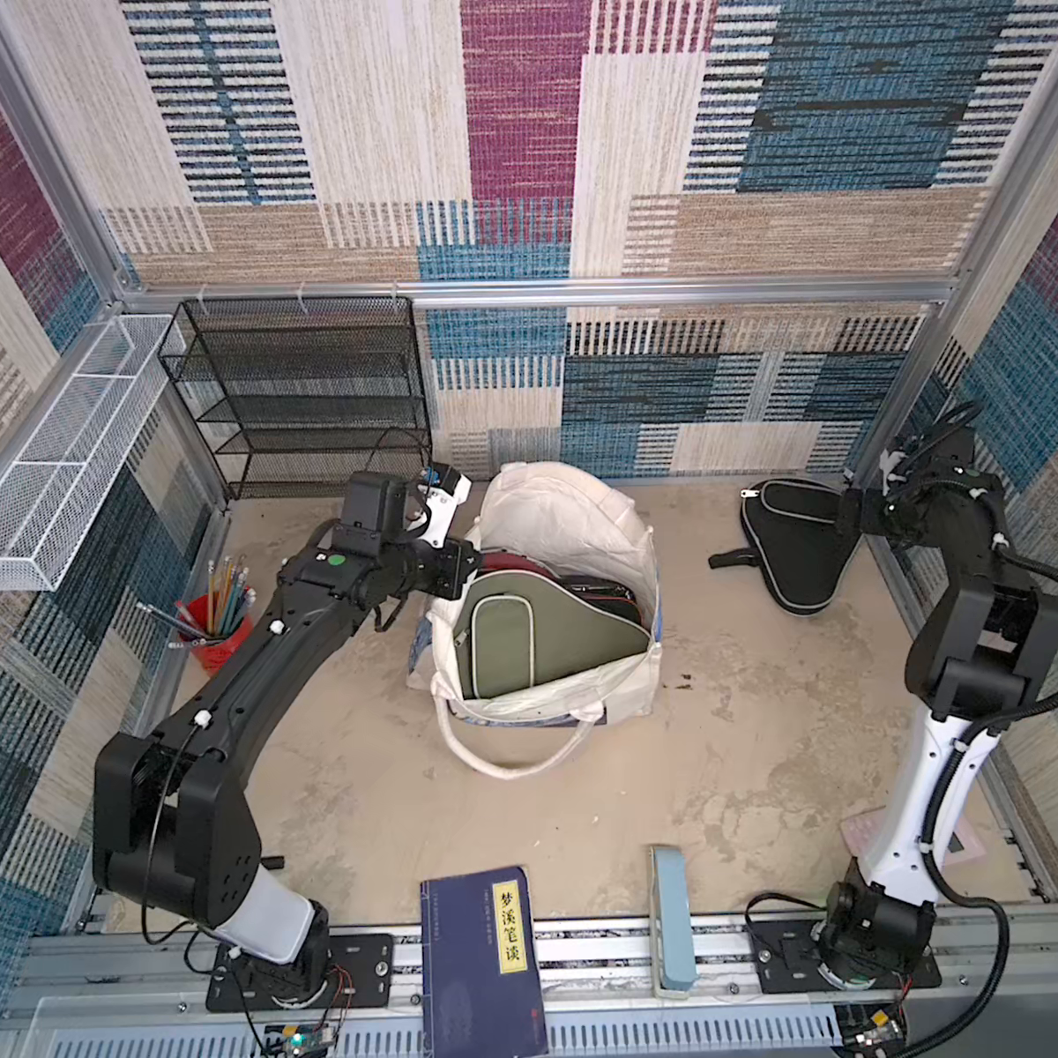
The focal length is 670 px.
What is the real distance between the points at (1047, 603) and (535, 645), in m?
0.527
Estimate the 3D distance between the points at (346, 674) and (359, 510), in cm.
42.5
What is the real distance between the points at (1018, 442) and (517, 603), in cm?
68.8
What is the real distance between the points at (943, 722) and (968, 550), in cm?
17.1
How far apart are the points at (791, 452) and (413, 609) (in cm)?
82.8
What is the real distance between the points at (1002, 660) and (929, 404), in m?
0.601
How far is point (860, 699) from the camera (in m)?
0.959
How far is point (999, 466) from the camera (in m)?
0.915
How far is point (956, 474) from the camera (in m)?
0.759
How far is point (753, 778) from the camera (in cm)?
89.0
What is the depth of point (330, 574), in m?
0.597
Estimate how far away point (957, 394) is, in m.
0.996
